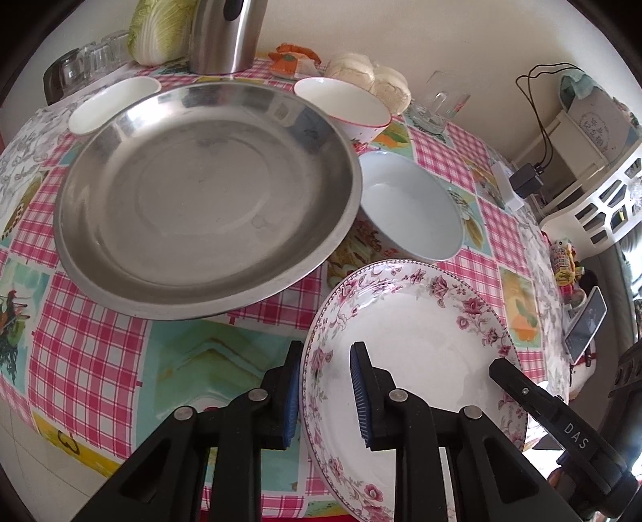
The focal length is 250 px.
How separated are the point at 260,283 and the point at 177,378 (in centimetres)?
9.4

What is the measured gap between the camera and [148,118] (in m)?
0.166

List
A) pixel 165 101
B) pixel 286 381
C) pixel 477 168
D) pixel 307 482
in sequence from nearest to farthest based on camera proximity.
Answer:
pixel 286 381 < pixel 307 482 < pixel 165 101 < pixel 477 168

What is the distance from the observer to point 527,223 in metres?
0.397

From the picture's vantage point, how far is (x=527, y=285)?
0.975ft

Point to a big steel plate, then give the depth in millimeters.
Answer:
(208, 199), 165 millimeters

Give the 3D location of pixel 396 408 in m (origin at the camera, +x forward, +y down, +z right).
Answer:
(0.068, 0.048, 0.025)

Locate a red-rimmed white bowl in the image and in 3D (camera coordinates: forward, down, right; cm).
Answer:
(341, 103), at (27.6, -20.6, 2.6)

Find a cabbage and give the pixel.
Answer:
(159, 27)

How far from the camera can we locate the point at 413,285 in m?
0.171

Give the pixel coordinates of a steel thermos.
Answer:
(225, 34)

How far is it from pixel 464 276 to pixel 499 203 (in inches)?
9.43

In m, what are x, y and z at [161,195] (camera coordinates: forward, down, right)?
(0.155, -0.053, -0.120)

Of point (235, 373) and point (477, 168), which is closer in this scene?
point (235, 373)

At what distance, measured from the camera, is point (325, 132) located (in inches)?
7.68

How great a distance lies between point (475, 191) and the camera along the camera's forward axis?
0.347 m

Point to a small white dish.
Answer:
(111, 103)

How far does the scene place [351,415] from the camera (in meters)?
0.118

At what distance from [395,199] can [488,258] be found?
0.570 ft

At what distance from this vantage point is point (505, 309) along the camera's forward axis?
0.253 meters

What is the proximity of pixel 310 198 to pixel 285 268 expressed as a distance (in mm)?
79

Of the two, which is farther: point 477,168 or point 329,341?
point 477,168

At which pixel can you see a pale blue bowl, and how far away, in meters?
(409, 211), 0.224 meters
